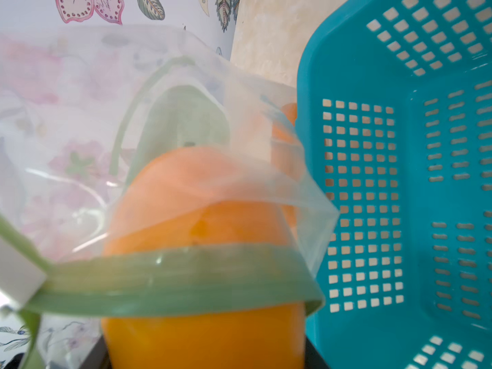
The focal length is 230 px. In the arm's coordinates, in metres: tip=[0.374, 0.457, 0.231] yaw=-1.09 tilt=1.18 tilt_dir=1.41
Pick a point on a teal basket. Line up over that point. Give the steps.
Teal basket: pixel (422, 124)
Spot straight below the gripper: (438, 278)
Offset right in the image ≈ 0.003 m
Offset up in the image ≈ 0.123 m
Image right, in the arm's axes = (cos(yaw), sin(yaw)) = (cos(-1.09), sin(-1.09)) = (0.462, -0.887)
Image up, in the arm's axes = (-sin(yaw), cos(yaw)) = (0.887, 0.462)
Move = offset right × image right + offset up × image up = 0.003 × (0.462, -0.887) + 0.123 × (0.887, 0.462) = (0.110, 0.054) m
Goal = tip + move = (0.374, 0.457) + (0.110, 0.054) = (0.484, 0.511) m
Length of the move = √(0.110² + 0.054²) = 0.123 m
Lined up before the move (within 0.02 m)? 0.123 ≥ 0.02, so no
